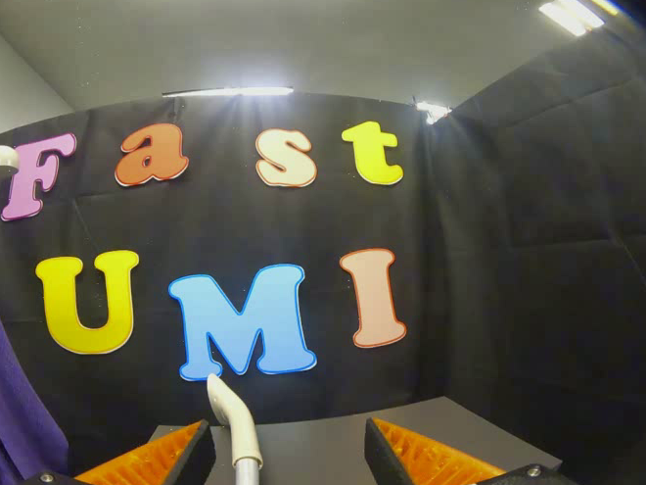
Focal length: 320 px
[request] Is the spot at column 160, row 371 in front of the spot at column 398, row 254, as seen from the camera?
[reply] yes
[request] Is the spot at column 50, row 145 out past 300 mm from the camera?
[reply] yes
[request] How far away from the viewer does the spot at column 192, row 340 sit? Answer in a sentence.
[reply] The camera sees the spot at column 192, row 340 at a depth of 698 mm.
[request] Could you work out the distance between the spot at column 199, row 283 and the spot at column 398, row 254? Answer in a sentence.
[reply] The spot at column 199, row 283 and the spot at column 398, row 254 sit about 549 mm from each other.
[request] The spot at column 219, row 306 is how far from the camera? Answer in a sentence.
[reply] The spot at column 219, row 306 appears at a camera distance of 741 mm.
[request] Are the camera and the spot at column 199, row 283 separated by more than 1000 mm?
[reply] no
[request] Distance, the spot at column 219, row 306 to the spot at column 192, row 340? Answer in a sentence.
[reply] Going straight from the spot at column 219, row 306 to the spot at column 192, row 340 covers 120 mm.
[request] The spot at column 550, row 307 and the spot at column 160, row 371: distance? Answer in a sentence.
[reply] The 3D distance between the spot at column 550, row 307 and the spot at column 160, row 371 comes to 970 mm.
